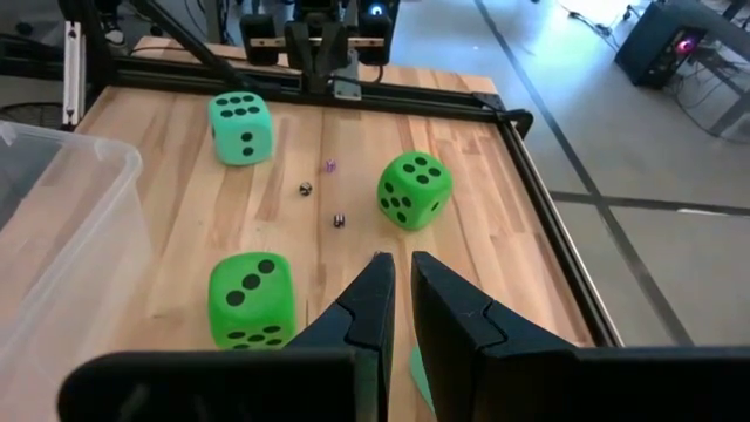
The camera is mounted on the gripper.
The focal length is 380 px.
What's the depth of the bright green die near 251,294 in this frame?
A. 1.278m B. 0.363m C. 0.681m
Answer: B. 0.363m
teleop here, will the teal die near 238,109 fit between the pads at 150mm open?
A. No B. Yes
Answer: B. Yes
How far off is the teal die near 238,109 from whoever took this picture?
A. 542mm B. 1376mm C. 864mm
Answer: A. 542mm
